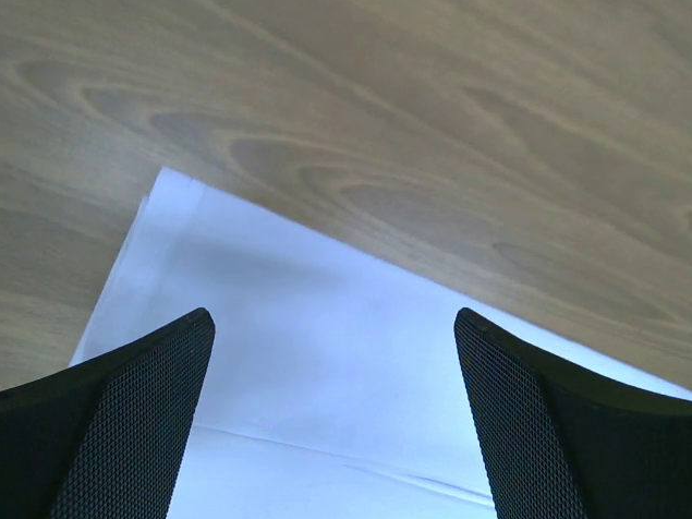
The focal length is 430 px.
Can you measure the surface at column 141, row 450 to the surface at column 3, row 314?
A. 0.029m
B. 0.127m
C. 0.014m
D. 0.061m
B
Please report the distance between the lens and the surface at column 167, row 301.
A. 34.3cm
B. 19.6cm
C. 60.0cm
B
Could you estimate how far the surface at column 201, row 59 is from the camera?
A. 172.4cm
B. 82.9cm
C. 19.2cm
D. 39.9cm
C
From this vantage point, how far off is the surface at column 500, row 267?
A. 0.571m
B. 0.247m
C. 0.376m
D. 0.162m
B
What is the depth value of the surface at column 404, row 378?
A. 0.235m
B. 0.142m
A
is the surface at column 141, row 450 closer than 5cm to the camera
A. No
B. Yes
A
